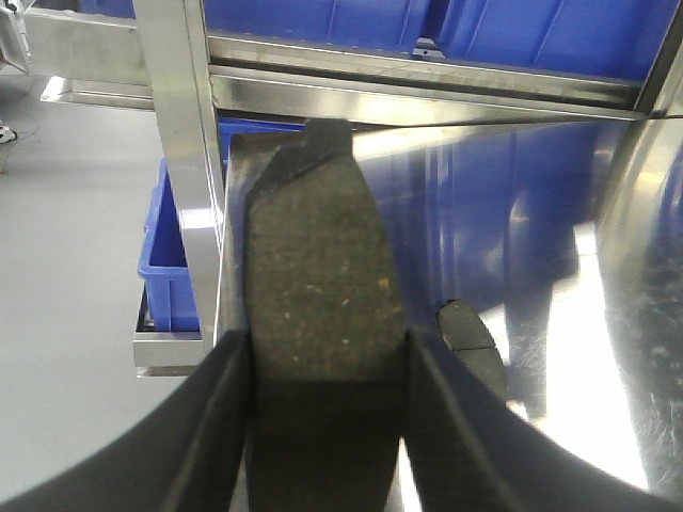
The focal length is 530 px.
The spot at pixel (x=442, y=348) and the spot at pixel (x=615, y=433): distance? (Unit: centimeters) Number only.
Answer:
30.0
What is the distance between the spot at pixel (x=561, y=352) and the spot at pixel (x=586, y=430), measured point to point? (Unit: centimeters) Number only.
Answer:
6.2
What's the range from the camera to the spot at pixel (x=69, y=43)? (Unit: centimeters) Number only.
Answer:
57.5
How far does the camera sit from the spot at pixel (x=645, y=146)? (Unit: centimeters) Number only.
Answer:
63.1
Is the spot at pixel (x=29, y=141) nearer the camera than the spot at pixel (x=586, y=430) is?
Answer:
no
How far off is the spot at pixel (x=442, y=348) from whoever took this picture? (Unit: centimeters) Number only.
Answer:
10.6
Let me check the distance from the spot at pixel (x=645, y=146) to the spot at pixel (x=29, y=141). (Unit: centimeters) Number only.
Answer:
222.2
